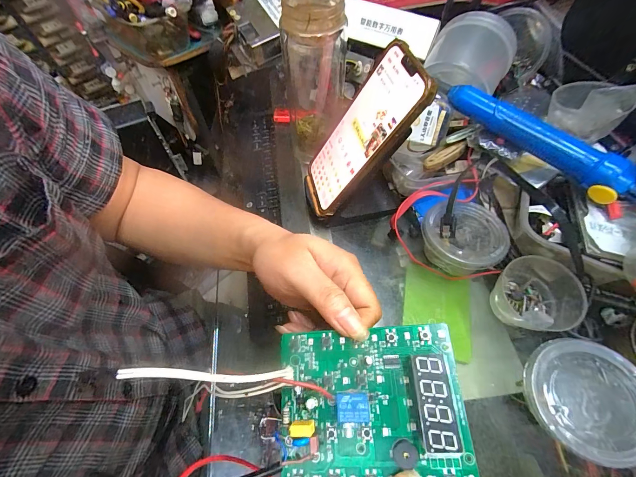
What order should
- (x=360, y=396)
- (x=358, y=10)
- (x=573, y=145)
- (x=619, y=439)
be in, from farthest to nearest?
(x=358, y=10)
(x=573, y=145)
(x=619, y=439)
(x=360, y=396)

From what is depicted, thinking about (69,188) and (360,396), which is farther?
(69,188)

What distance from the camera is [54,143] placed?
0.24 metres

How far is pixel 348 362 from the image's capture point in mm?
198

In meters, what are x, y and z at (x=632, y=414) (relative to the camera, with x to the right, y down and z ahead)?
(0.218, 0.122, 0.206)

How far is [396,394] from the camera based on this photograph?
186 millimetres

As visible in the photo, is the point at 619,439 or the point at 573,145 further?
the point at 573,145

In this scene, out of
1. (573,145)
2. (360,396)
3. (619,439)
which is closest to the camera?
(360,396)

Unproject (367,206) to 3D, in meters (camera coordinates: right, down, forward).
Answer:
(0.056, -0.036, 0.336)

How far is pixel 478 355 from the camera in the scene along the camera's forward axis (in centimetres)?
30.4

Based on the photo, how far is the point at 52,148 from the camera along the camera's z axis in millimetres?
241

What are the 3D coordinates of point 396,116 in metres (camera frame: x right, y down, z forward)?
(0.066, -0.102, 0.248)

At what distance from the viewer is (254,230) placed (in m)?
0.28

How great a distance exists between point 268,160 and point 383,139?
1.105 ft

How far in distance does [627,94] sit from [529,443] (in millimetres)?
338

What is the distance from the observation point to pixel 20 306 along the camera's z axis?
0.21m

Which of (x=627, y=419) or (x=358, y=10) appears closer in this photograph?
(x=627, y=419)

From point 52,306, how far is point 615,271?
0.46 metres

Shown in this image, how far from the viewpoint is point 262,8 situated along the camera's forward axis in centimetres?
48.9

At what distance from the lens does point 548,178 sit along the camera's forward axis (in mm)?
290

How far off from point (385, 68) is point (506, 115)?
126 mm

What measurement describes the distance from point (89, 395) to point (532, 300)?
0.41m

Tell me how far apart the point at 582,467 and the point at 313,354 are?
0.29 metres
